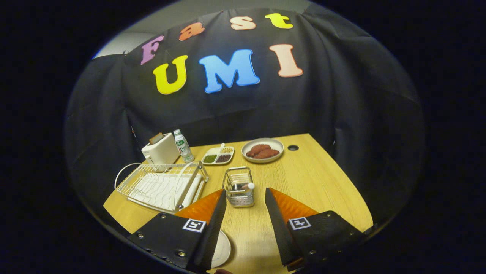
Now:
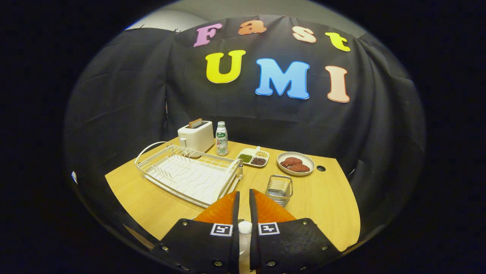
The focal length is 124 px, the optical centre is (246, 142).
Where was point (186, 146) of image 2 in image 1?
[154, 162]
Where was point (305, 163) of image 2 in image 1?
[273, 146]
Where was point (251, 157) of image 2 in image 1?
[216, 156]
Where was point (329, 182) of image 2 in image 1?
[305, 159]
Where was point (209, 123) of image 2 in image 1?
[169, 135]
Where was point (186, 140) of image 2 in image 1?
[150, 156]
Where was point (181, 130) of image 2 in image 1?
[144, 149]
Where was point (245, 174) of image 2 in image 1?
[212, 175]
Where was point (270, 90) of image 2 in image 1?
[219, 85]
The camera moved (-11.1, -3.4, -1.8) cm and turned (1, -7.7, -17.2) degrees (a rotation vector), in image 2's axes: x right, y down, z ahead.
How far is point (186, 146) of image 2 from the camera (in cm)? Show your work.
In image 1: (154, 162)
Lens distortion: too large to triangulate
Depth by eye: about 55.8 cm
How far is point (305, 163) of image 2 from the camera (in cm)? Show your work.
In image 1: (273, 146)
Lens distortion: too large to triangulate
Depth by eye: about 59.7 cm
